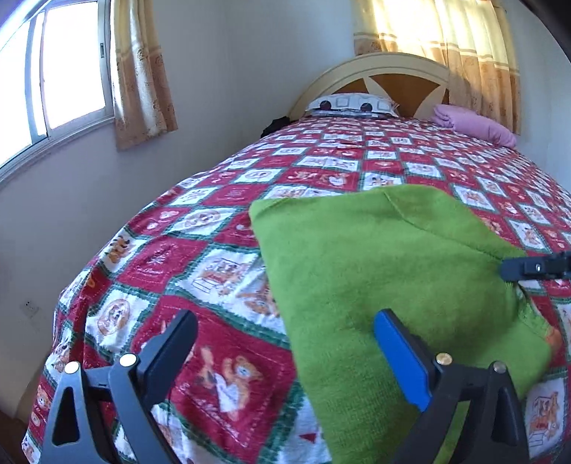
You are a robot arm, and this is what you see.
Q1. Quick one: depth of the spot at <286, 411>? A rough figure will do. Tell me briefly.
A1. Its depth is about 11 cm.

Q2. Tell me how far into the scene the green sweater at <383, 277> sits, measured from the camera. A rough figure will do. Tell me briefly.
A2. That's 13 cm.

Q3. I need the actual distance from the green sweater at <383, 277> to the quilted bedspread at <222, 233>, not the on-screen one. A rough figure will do. Tell me briefly.
A3. My estimate is 21 cm.

Q4. Straight-line distance, the spot at <399, 98> to the spot at <286, 411>? A rough figure will do. Tell me briefly.
A4. Approximately 189 cm.

